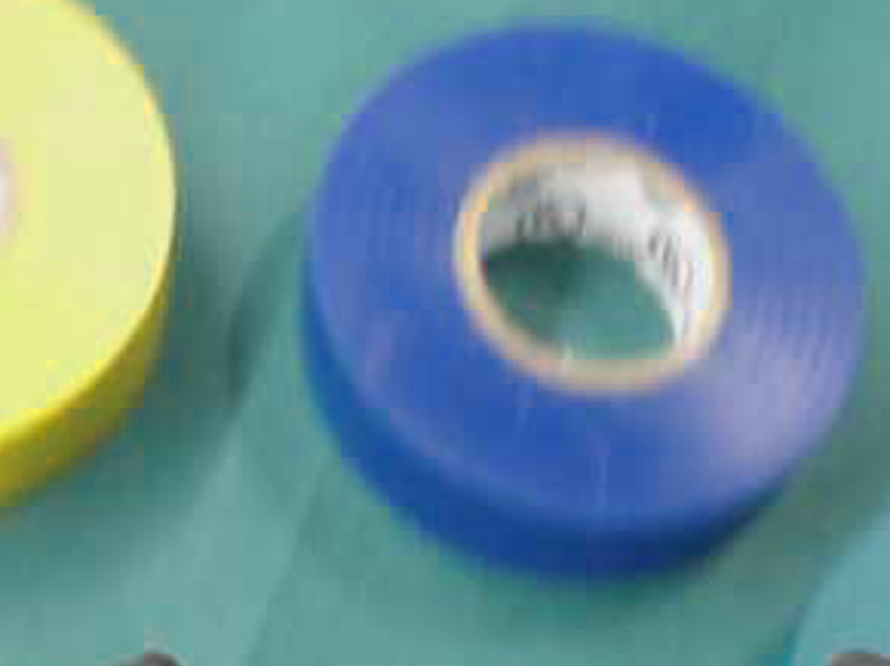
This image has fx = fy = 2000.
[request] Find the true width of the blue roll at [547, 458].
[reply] 75 mm
